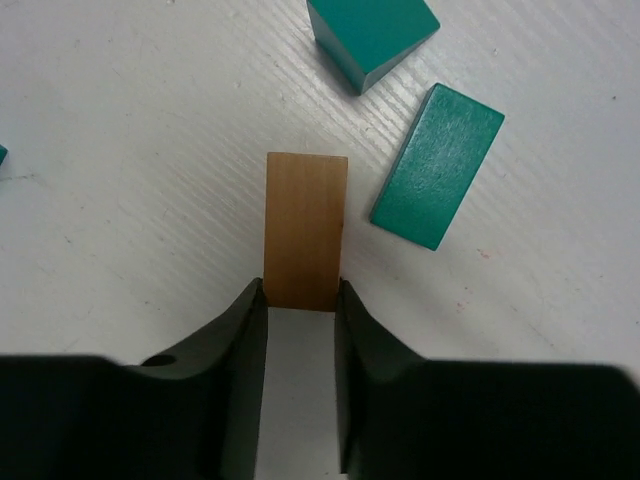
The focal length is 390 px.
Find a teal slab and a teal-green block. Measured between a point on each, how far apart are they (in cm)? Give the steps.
Teal slab: pixel (454, 129), depth ~ 12.5 cm
Teal-green block: pixel (367, 35), depth ~ 10.8 cm
Difference across the image ~ 3.7 cm
Depth difference = 12.5 - 10.8 = 1.7 cm
Total distance = sqrt(difference across the image**2 + depth difference**2) = sqrt(3.7**2 + 1.7**2) = 4.1 cm
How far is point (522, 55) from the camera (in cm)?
13.1
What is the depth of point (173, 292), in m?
0.155
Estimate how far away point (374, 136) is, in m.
0.139
